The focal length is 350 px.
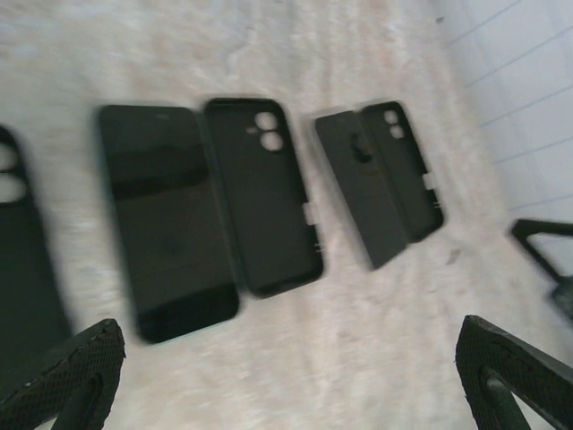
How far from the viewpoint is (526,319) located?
45.9cm

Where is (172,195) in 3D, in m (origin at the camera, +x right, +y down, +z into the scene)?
(-0.072, -0.013, 0.222)

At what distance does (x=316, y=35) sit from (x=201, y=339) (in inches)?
12.08

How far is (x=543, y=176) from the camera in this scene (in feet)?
1.72

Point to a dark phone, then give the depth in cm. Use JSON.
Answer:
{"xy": [166, 224], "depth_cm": 21.6}

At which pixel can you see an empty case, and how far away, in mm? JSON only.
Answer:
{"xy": [260, 193], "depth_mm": 268}

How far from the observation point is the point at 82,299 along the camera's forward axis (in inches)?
7.44

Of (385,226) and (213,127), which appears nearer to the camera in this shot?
(213,127)

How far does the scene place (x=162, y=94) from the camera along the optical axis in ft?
0.80

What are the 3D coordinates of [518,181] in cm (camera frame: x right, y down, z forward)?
(37.0, -5.6, 55.1)

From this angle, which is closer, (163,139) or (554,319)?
(163,139)

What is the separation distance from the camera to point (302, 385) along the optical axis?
0.823 ft

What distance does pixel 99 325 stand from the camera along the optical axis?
8.6 cm

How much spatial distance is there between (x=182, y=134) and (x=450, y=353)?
0.33m

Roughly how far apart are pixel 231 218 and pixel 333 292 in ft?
0.35

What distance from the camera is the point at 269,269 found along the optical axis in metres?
0.26

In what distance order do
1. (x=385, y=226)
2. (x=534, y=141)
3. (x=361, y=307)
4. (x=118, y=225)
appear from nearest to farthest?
(x=118, y=225), (x=361, y=307), (x=385, y=226), (x=534, y=141)

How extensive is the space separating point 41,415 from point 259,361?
0.18 m

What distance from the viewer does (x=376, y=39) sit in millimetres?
417
